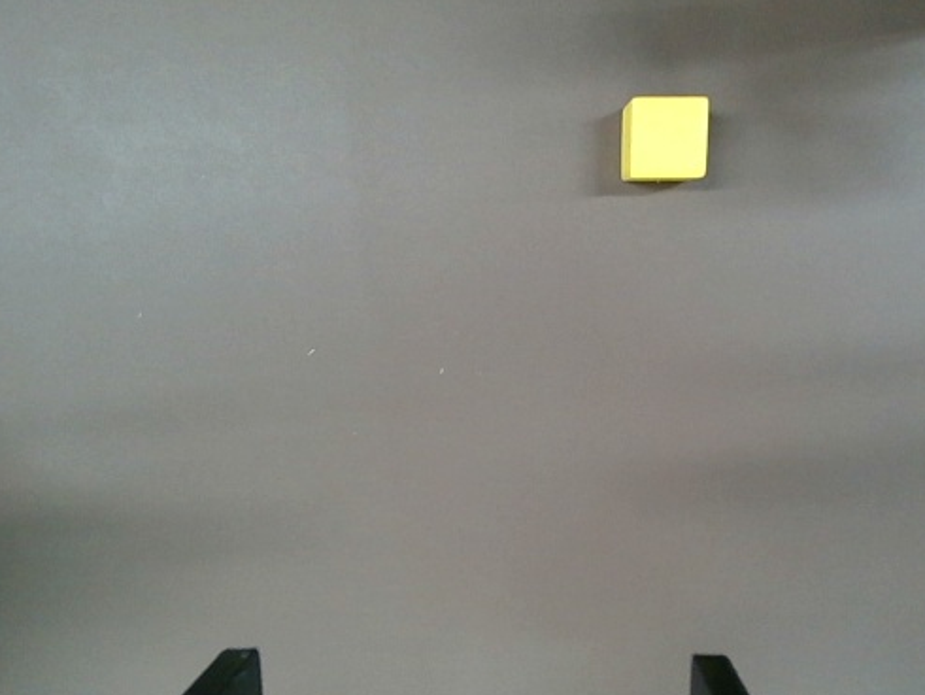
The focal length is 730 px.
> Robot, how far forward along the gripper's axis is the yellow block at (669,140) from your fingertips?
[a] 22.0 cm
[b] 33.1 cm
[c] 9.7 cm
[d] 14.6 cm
b
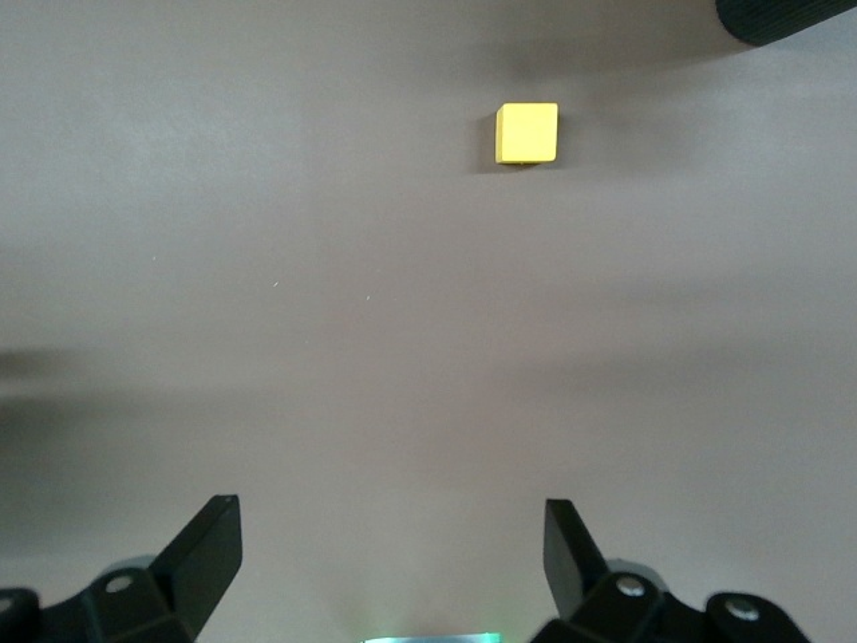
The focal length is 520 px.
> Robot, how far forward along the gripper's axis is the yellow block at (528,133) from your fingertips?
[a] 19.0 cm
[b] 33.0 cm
b
